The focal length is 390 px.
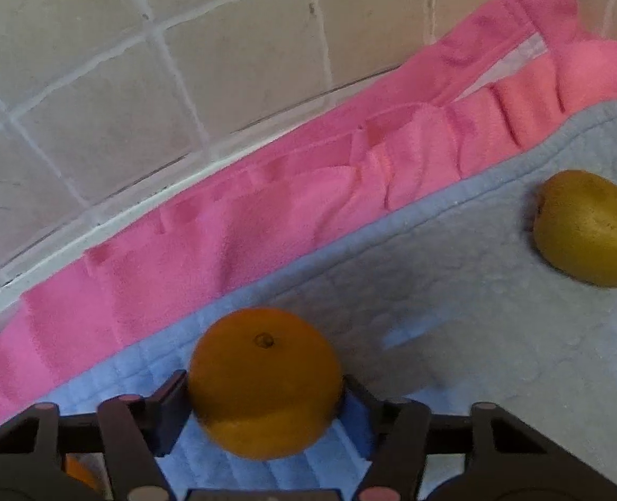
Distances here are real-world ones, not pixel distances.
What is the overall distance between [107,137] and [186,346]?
10.6 centimetres

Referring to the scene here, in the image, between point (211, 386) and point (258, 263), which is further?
point (258, 263)

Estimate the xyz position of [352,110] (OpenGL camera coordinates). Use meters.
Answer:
(0.024, 0.074, -0.200)

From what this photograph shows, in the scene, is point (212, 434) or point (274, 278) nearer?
point (212, 434)

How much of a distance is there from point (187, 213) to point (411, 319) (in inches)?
4.60

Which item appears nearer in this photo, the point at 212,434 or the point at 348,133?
the point at 212,434

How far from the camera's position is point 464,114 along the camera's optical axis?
19.6cm

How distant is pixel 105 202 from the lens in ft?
0.628

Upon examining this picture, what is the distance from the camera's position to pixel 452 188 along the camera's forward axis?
19.8 centimetres

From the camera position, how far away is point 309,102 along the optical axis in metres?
0.208

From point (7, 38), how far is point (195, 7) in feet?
0.261

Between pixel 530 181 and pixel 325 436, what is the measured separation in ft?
0.558

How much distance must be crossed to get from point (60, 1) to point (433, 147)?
0.603 feet

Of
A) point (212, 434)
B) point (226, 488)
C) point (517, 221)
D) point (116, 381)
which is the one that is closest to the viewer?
point (212, 434)

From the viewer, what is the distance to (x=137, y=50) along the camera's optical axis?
0.468 ft

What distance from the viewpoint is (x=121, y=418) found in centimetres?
7.6

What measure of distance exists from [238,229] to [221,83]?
0.072 m

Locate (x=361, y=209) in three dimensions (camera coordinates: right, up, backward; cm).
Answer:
(2.6, 2.0, -19.3)

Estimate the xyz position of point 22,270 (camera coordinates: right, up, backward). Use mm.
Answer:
(-166, -8, -188)

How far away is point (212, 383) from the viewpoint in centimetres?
11.2

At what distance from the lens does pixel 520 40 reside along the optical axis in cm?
20.7

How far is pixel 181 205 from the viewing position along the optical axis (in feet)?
0.619

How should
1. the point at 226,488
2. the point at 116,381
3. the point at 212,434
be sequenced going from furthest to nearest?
the point at 116,381
the point at 226,488
the point at 212,434
